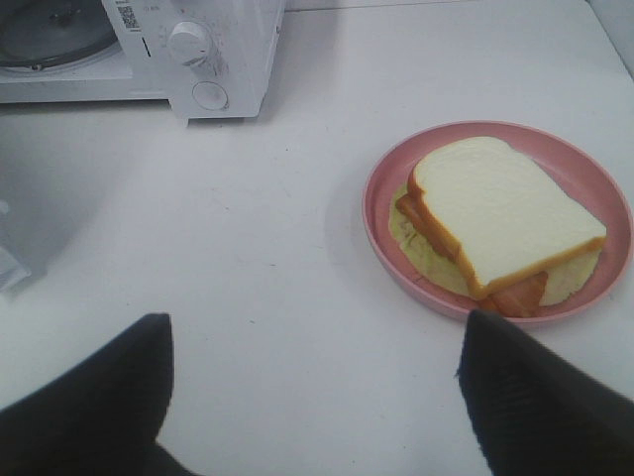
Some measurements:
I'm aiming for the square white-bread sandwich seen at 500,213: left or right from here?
right

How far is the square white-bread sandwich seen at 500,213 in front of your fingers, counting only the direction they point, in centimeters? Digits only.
24.7

